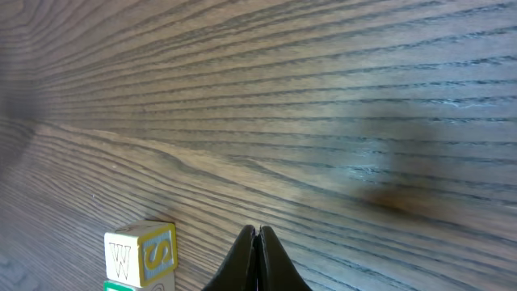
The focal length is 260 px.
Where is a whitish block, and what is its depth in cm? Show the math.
Location: (140, 250)
Endpoints: (105, 256), (176, 252)
Apparent size = sqrt((176 - 105)^2 + (256 - 252)^2) = 71 px
Actual size: about 4.2 cm
Depth = focal length * actual size / apparent size = 260 * 4.2 / 71 = 15.4 cm
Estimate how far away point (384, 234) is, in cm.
11.4
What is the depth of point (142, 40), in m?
0.184
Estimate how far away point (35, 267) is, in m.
0.266
